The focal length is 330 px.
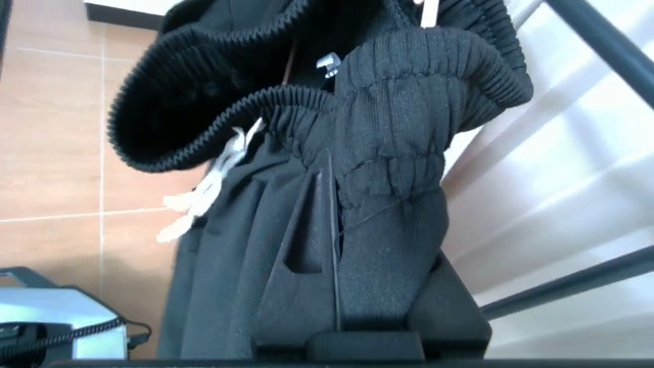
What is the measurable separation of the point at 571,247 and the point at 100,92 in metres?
1.62

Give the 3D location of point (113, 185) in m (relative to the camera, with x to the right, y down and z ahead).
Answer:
(-0.746, 0.003, 1.150)

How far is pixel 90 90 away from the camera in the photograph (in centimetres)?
130.2

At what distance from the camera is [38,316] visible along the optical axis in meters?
0.71

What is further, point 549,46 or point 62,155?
point 62,155

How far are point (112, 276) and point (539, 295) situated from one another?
3.657 feet

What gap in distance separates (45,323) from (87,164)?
62.1 cm

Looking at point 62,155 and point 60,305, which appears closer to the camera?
point 60,305

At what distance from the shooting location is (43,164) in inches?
42.70

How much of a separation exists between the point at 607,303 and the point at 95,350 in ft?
3.58

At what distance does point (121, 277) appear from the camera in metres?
1.01

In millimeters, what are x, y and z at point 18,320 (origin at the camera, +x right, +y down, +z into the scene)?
(-653, 289, 691)

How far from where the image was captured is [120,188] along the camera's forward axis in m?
1.15

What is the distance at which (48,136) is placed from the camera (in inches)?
44.81

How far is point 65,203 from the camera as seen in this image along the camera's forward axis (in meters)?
1.05

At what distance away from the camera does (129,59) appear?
1.46 m

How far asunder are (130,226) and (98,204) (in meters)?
0.13

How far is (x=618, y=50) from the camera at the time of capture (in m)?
0.33

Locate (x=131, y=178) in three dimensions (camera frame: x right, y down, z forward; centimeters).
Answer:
(-70.7, -2.3, 118.9)

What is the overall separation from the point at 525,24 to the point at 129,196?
1253 mm
